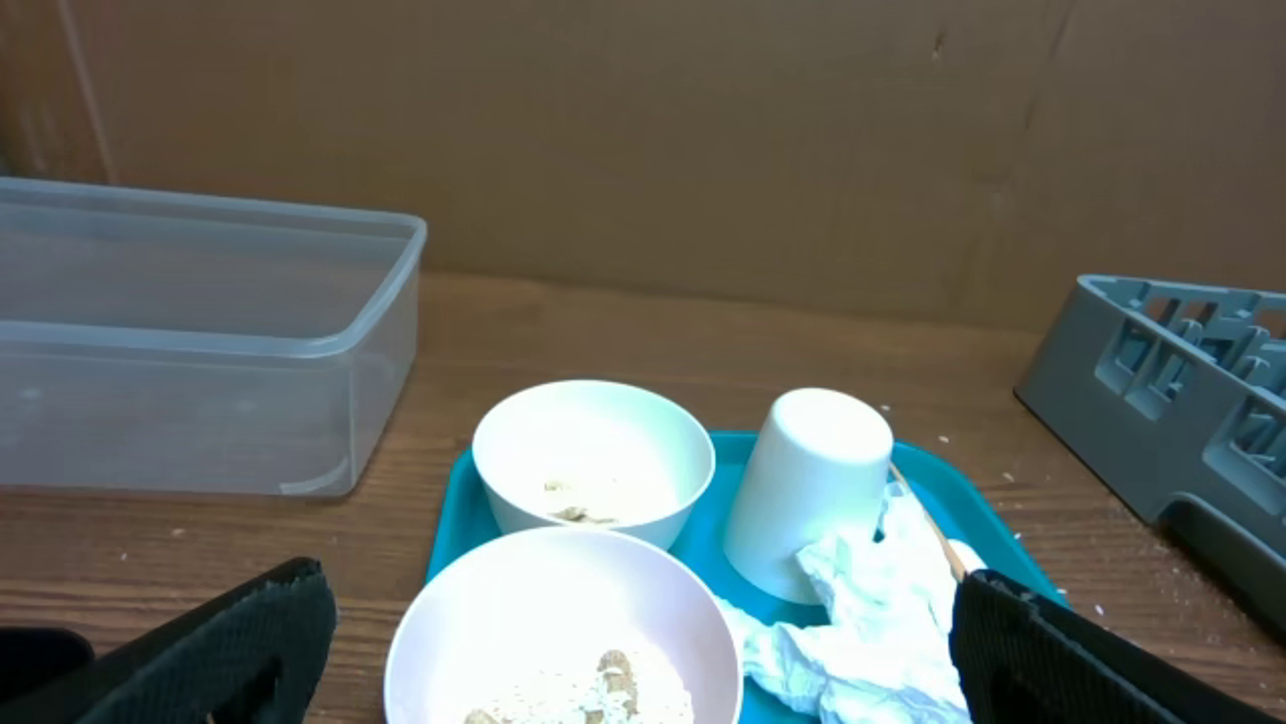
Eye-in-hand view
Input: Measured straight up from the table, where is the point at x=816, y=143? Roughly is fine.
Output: It's 15 cm up.
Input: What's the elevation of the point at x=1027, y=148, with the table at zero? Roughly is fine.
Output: Its height is 17 cm.
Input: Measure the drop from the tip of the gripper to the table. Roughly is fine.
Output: The drop is 17 cm.
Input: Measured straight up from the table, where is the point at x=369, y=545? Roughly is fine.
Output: Its height is 0 cm.
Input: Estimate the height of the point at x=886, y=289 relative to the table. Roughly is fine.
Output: It's 3 cm up.
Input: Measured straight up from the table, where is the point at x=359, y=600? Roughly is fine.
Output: Its height is 0 cm.
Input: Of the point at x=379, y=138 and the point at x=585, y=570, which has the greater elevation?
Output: The point at x=379, y=138 is higher.
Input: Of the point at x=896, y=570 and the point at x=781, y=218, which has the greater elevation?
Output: The point at x=781, y=218 is higher.
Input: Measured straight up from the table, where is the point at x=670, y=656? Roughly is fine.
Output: Its height is 3 cm.
